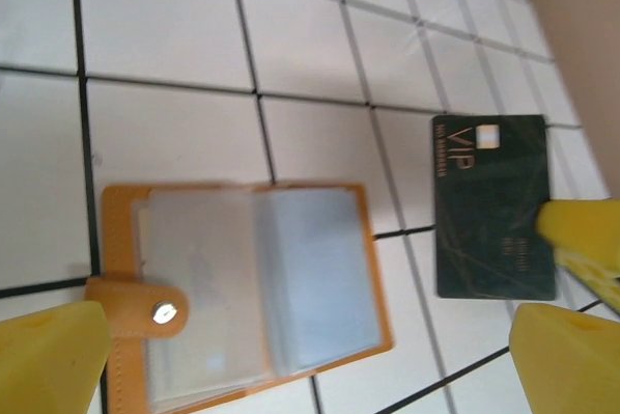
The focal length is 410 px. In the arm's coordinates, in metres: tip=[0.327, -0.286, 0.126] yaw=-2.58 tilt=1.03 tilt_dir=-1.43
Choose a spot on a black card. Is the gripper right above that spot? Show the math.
Black card: at (490, 159)
Where the gripper would land: (168, 339)
Gap right in the picture ≈ 0.111 m
Gap up in the picture ≈ 0.079 m
Picture right, in the arm's axes = (cos(yaw), sin(yaw)) = (cos(-2.58), sin(-2.58)) = (-0.846, -0.533)
Picture up, in the arm's axes = (-sin(yaw), cos(yaw)) = (0.533, -0.846)
Move = gap right · picture right + gap up · picture up = 0.111 · (-0.846, -0.533) + 0.079 · (0.533, -0.846) = (-0.052, -0.126) m
Goal = tip + move = (0.327, -0.286) + (-0.052, -0.126) = (0.275, -0.412) m
Distance to move = √((-0.052)² + (-0.126)²) = 0.136 m
Lined up (within 0.02 m)? 0.136 ≥ 0.02, so no
